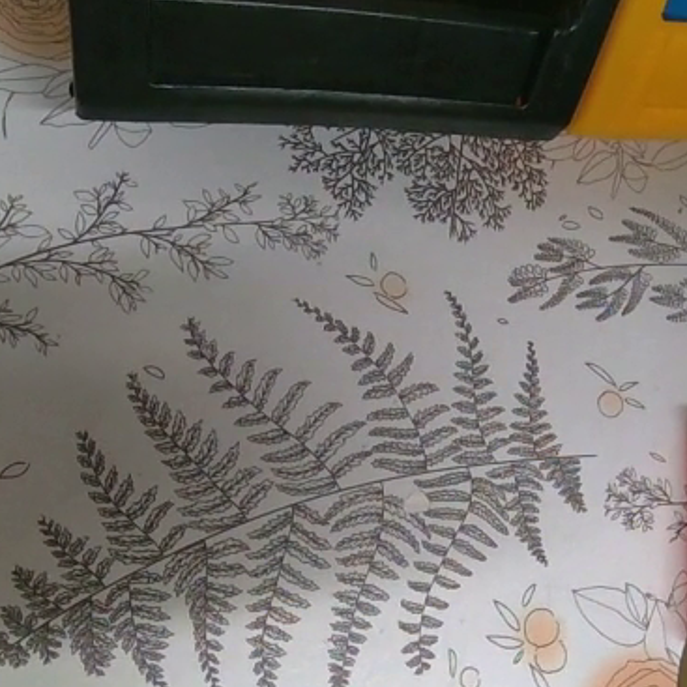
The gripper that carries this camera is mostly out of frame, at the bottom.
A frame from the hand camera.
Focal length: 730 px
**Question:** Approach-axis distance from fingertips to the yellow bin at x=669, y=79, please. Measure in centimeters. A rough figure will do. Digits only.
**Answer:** 13

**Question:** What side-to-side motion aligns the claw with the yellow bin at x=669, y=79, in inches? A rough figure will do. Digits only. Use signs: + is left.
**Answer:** -4

